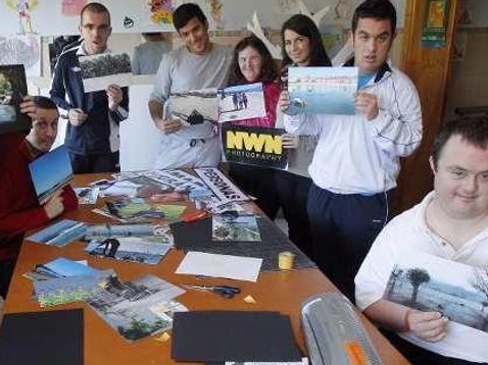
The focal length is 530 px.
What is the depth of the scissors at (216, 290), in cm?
156.4
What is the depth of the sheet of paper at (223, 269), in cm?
174.2
